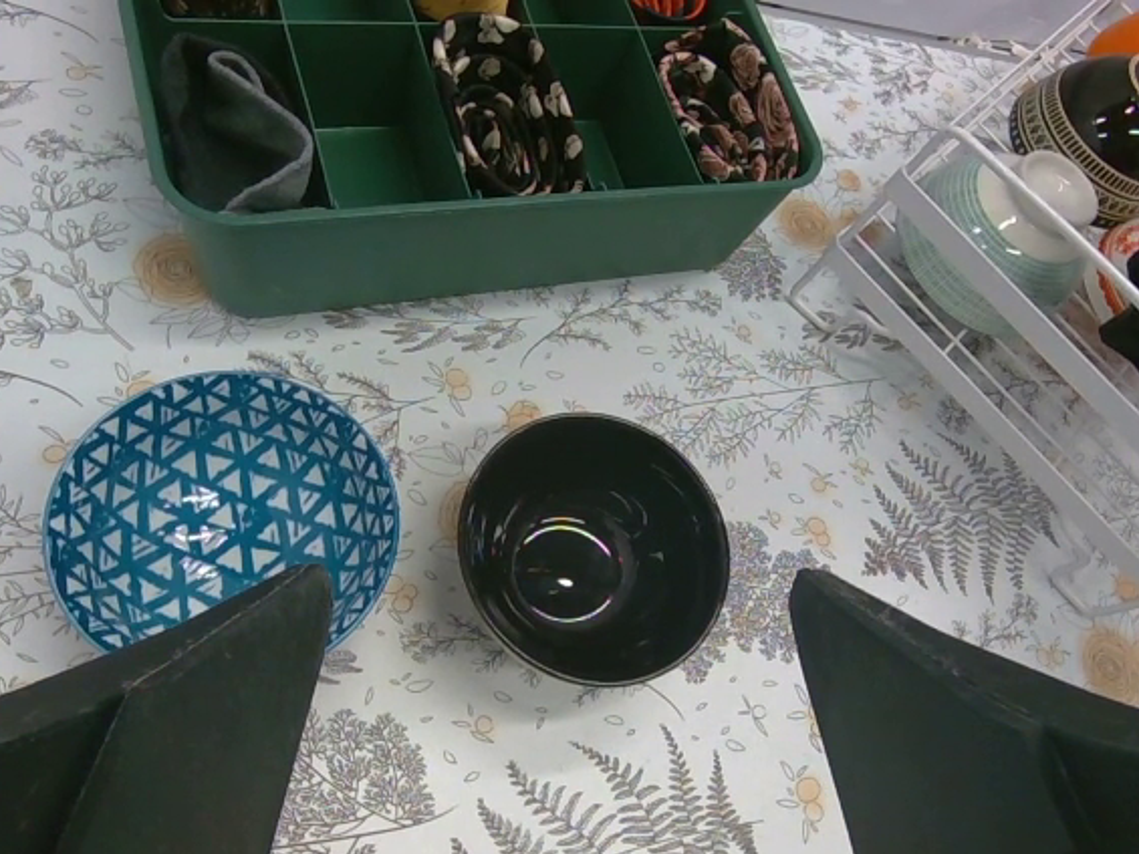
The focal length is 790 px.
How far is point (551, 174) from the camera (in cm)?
37.8
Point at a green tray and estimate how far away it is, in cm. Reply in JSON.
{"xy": [442, 222], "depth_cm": 32.7}
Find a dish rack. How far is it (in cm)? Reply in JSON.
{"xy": [986, 373], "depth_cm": 44.7}
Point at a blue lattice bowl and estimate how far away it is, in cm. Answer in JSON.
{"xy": [220, 504], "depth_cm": 32.3}
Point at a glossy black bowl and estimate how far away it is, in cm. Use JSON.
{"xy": [593, 544], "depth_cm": 36.0}
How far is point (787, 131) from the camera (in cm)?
40.1
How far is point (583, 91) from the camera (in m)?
0.437
